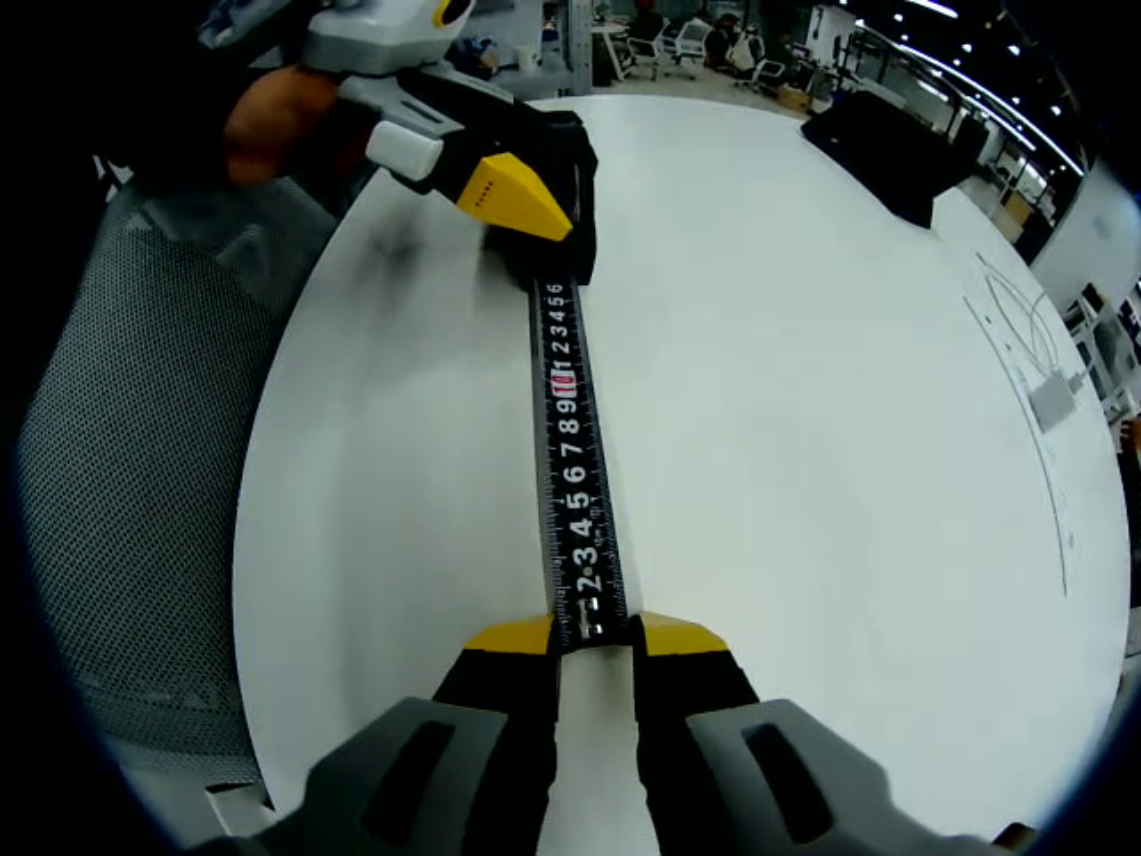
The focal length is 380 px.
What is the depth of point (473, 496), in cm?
14.7
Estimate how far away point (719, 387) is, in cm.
16.4
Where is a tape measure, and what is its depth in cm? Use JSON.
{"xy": [576, 512], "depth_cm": 13.1}
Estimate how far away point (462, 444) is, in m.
0.156
